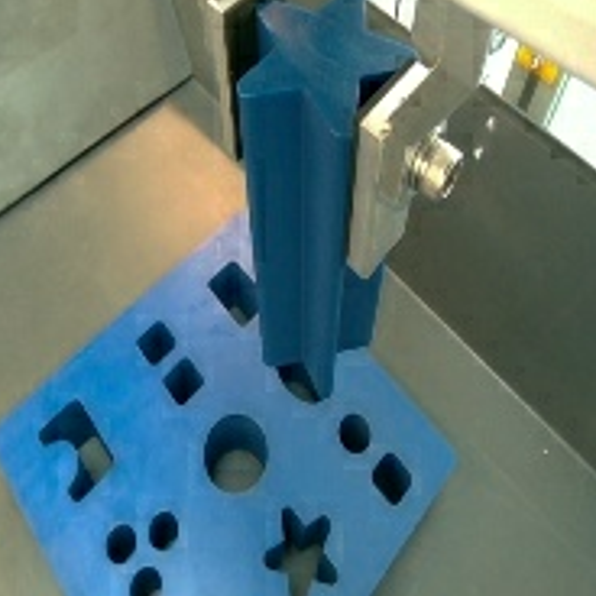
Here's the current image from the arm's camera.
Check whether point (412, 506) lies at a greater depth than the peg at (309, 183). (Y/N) Y.
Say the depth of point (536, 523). 15.4 inches.
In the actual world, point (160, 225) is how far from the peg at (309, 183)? 15.4 inches.
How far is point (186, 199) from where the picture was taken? 20.0 inches.
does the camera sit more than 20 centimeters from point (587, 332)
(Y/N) Y.
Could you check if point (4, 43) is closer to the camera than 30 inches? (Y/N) Y.
